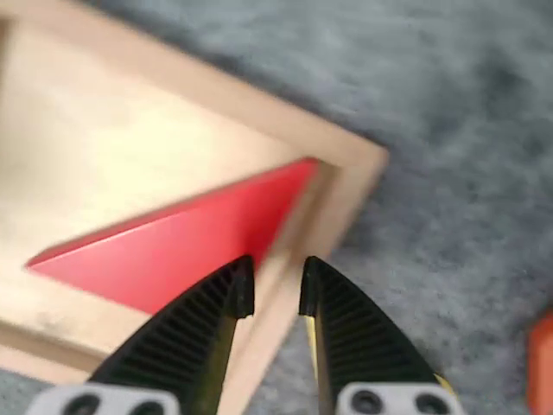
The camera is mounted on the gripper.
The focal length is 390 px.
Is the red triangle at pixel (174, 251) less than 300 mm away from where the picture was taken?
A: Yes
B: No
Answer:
A
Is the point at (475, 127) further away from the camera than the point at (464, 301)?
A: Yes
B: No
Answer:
B
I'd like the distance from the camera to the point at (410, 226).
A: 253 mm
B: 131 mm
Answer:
B
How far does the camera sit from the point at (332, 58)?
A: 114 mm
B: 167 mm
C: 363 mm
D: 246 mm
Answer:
A
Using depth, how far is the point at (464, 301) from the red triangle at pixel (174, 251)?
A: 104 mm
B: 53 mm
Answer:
A
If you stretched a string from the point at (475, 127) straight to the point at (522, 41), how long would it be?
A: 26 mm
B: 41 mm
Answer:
A
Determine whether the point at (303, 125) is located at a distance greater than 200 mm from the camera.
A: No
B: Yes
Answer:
A
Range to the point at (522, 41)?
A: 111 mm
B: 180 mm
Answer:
A
